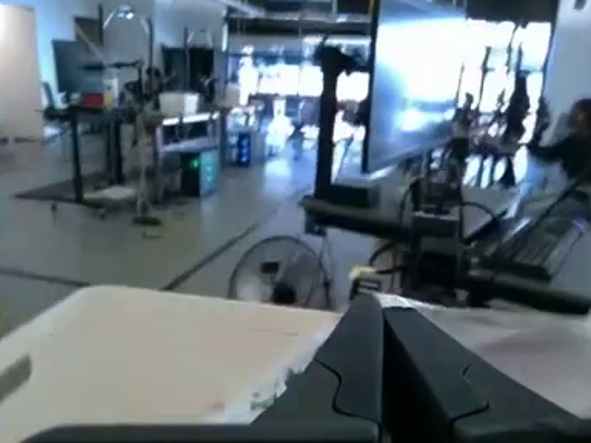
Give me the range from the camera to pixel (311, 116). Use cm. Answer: Approx. 492.6 centimetres
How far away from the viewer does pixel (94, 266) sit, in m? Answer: Approx. 2.838 metres
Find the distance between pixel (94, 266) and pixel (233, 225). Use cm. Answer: Approx. 102.8 centimetres
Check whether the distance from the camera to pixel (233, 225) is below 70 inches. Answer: No
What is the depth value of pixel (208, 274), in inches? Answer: Approx. 111.7 inches
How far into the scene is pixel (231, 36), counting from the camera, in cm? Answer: Approx. 498.9 centimetres
